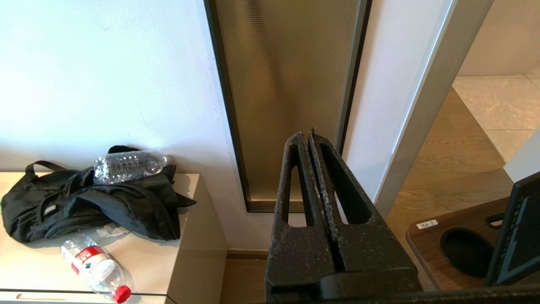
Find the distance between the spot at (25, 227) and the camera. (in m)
0.568 metres
